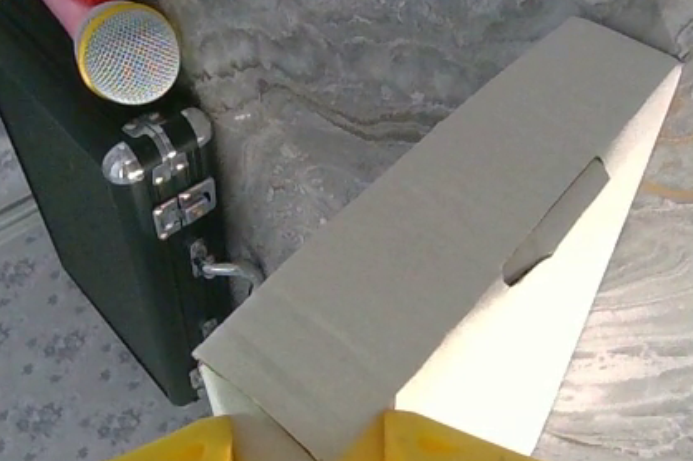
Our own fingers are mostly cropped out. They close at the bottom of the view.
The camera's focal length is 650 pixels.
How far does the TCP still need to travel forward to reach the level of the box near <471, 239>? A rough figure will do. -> It's 3 cm.
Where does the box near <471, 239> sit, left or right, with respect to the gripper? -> Going by the photo, right.
